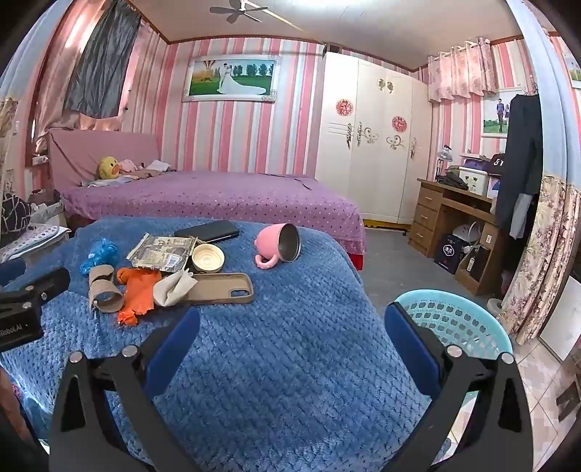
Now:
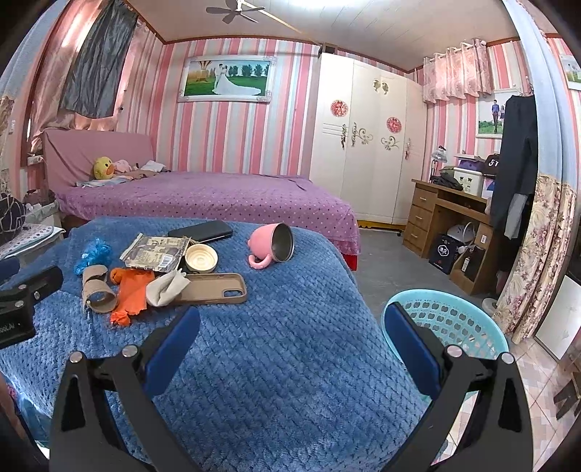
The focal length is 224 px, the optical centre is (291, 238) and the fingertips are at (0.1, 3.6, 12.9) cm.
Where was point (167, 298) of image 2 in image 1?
[174, 298]
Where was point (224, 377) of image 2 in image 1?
[231, 377]
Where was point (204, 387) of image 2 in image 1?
[212, 387]
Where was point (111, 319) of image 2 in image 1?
[118, 319]
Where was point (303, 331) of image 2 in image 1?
[309, 331]
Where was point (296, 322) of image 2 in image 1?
[303, 322]
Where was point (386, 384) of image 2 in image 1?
[391, 384]
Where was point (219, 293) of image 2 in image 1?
[226, 292]
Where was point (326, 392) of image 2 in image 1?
[332, 391]
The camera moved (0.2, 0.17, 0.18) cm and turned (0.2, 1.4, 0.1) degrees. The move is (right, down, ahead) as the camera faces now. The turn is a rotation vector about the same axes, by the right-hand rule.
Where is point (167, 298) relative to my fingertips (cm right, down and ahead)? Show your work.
Match in image 1: (174, 298)
Lens distortion: too large to triangulate
Depth ≈ 25.0 cm
Right of the camera ≈ -15.9 cm
Down from the camera ≈ 7.7 cm
From the fingertips = (right, down, depth) − fingertips = (-15.9, 7.7, 25.0) − (0.1, 3.6, 12.9) = (-16.0, 4.1, 12.1) cm
Would the fingertips close on that exact spot? no
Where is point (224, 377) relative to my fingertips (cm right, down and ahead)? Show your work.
Match in image 1: (231, 377)
Lens distortion: too large to triangulate
Depth ≈ 18.9 cm
Right of the camera ≈ -6.7 cm
Down from the camera ≈ 14.2 cm
From the fingertips = (right, down, depth) − fingertips = (-6.7, 14.2, 18.9) − (0.1, 3.6, 12.9) = (-6.8, 10.6, 6.0) cm
Would the fingertips close on that exact spot? no
